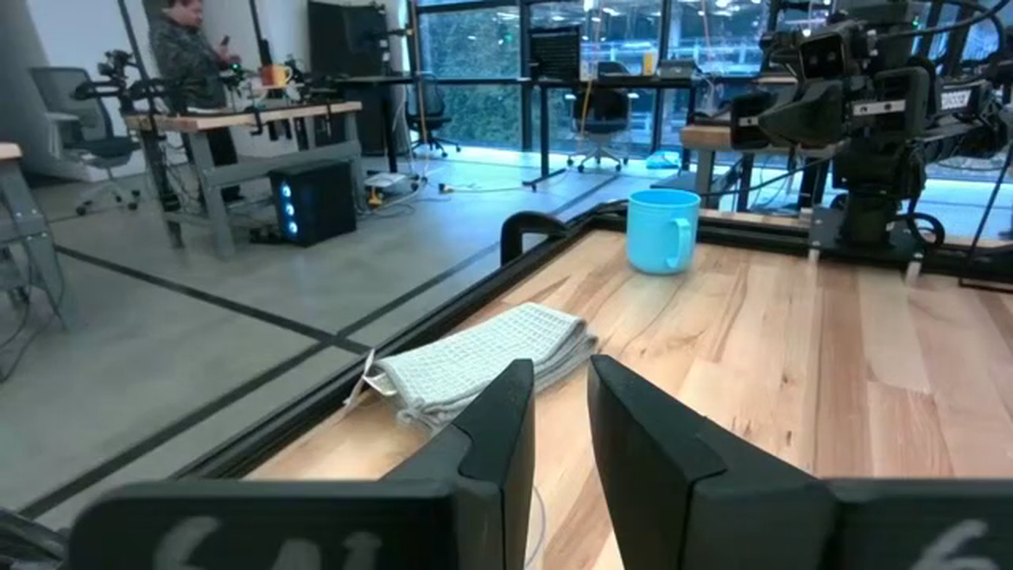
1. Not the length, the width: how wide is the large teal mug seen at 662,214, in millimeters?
79
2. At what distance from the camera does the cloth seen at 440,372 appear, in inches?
16.0
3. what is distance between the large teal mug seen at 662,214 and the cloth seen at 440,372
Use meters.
0.333
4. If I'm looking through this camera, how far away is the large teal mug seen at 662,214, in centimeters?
59.3
